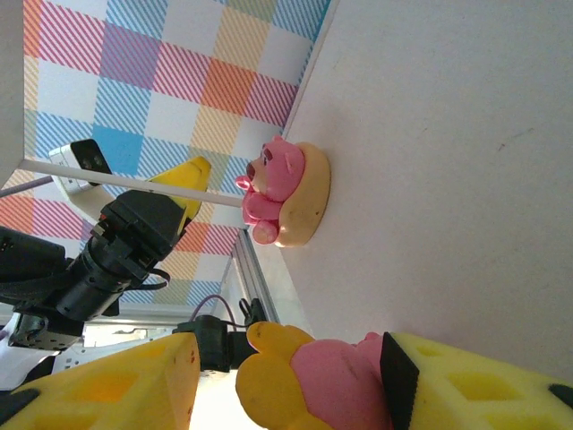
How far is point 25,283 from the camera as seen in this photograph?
0.310 m

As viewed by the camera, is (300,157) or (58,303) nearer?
(300,157)

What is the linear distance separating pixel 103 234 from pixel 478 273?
287 millimetres

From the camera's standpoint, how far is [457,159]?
0.117 m

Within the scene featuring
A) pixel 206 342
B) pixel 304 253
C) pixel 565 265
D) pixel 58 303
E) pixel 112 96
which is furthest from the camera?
pixel 112 96

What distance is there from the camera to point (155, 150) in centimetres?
69.2

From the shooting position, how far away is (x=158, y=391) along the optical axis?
0.065 meters

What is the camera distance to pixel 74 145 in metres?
0.301

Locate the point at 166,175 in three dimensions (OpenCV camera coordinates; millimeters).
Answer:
(-96, -34, 293)

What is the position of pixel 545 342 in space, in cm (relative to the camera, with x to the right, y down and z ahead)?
(6.4, 3.1, 8.5)

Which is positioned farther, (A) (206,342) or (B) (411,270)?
(A) (206,342)

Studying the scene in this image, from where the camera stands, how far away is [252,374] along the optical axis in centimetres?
8.8

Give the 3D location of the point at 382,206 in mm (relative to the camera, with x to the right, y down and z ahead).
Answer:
(42, -4, 149)

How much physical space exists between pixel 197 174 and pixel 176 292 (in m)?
0.663

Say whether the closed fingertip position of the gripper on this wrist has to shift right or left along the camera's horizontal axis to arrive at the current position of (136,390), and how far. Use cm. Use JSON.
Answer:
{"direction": "left", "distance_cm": 2.7}

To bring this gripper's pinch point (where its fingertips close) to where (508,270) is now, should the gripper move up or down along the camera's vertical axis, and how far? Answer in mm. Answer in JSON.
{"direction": "up", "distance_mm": 20}

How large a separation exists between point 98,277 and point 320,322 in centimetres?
24.9

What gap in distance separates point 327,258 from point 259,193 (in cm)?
5.0

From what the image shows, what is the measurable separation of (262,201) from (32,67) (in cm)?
59.3

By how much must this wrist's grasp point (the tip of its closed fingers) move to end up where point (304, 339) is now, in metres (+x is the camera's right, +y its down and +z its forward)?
(0.005, 0.002, 0.012)

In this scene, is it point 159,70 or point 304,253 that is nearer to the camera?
point 304,253

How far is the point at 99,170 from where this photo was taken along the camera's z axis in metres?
0.325

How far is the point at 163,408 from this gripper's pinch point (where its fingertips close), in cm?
3.5

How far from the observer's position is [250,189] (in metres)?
0.208

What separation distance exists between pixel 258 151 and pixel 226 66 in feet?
0.602

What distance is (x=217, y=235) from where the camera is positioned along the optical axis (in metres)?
0.843

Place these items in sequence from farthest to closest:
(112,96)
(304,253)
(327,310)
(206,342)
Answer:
(112,96) → (206,342) → (304,253) → (327,310)
